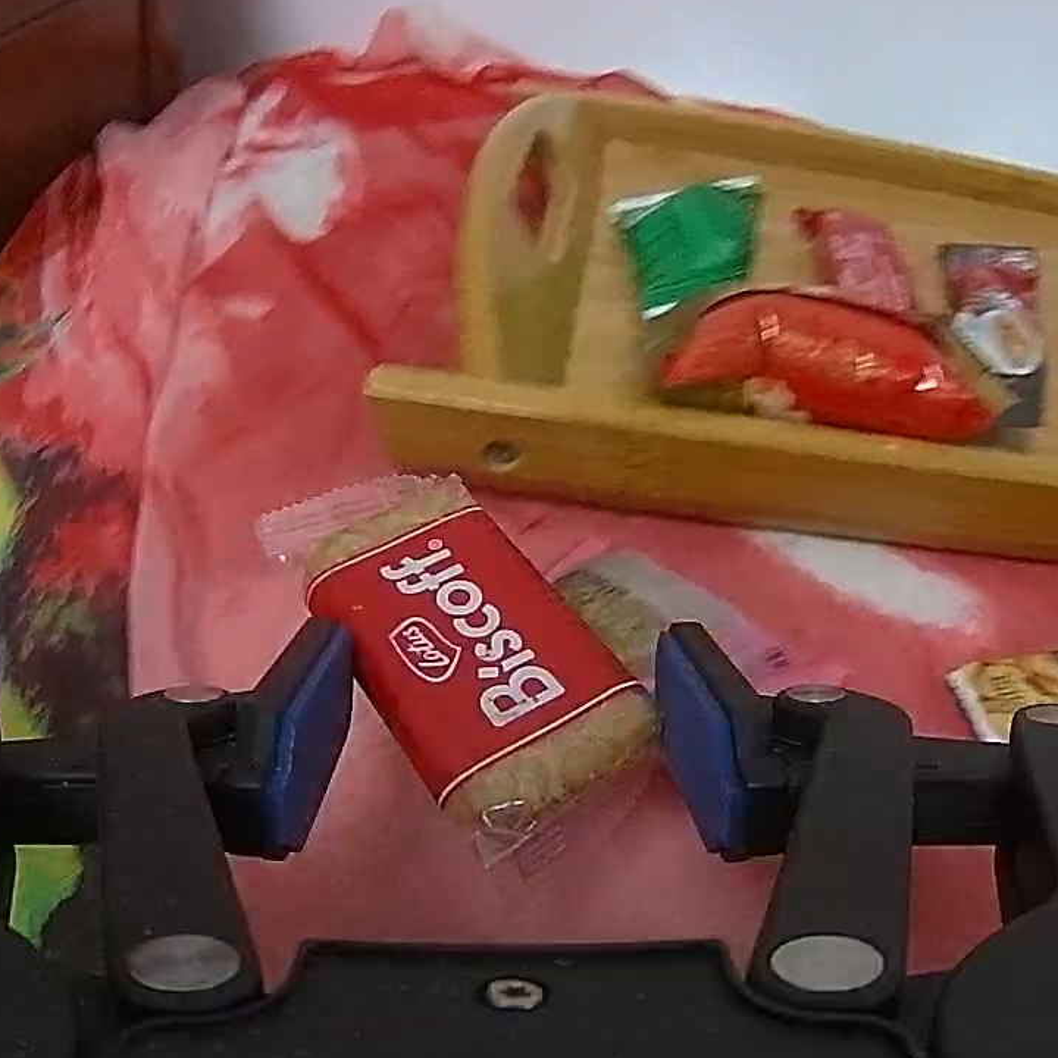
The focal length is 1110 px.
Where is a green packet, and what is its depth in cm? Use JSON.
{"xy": [685, 238], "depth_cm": 35.5}
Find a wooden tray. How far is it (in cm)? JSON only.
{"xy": [547, 404], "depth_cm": 26.3}
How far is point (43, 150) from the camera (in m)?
0.460
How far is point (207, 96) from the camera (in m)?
0.559
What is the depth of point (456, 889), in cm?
18.1
